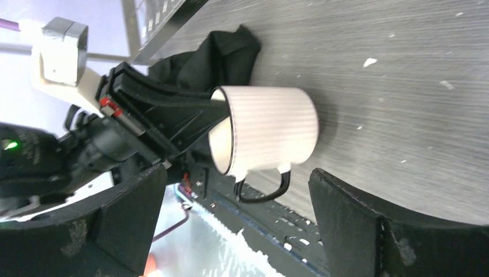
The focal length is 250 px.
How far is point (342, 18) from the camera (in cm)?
24.8
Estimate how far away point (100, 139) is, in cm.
24.1
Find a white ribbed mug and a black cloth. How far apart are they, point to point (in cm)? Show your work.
White ribbed mug: at (263, 138), depth ~ 22.1 cm
Black cloth: at (213, 66), depth ~ 35.9 cm
Difference in the image plane ~ 12.2 cm
Depth difference = 35.9 - 22.1 = 13.8 cm
Distance = sqrt(difference in the image plane**2 + depth difference**2) = sqrt(12.2**2 + 13.8**2) = 18.4 cm
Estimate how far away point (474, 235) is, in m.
0.045
